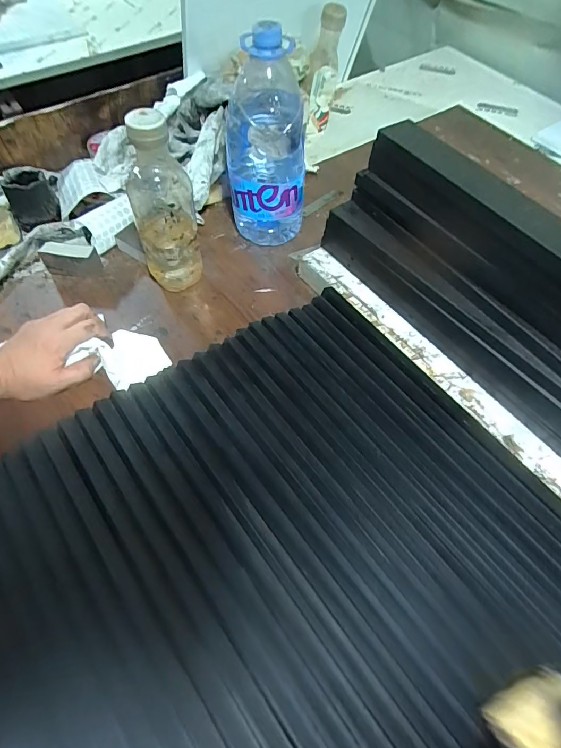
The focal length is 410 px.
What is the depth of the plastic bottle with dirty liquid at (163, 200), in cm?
48.6
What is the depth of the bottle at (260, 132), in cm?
52.0
